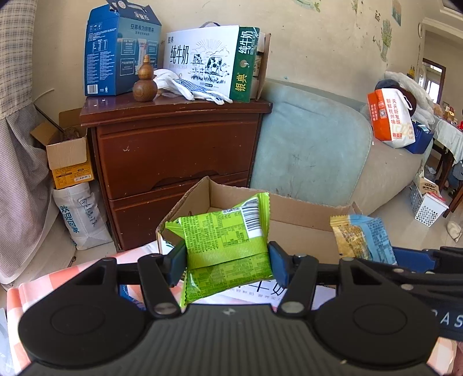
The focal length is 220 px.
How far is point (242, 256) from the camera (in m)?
0.133
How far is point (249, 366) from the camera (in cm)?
3.8
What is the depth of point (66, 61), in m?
0.484
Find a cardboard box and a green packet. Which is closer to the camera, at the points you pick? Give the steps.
Cardboard box: at (123, 30), depth ≈ 39.0 cm
Green packet: at (227, 255), depth ≈ 13.3 cm
Comparison: 13.3 < 39.0
Answer: green packet
